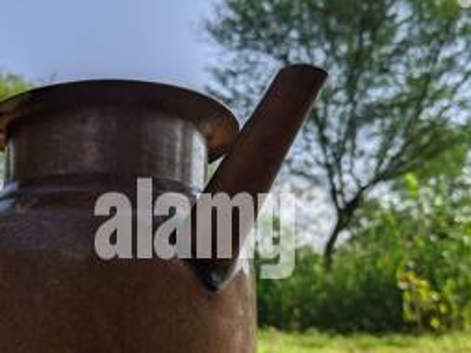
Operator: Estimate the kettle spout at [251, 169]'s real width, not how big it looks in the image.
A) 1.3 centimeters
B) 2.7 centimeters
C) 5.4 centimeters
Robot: B)
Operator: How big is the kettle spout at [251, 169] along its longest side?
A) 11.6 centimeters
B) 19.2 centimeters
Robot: A)
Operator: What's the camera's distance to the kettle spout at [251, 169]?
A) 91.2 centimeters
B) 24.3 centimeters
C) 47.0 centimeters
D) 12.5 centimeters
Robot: C)
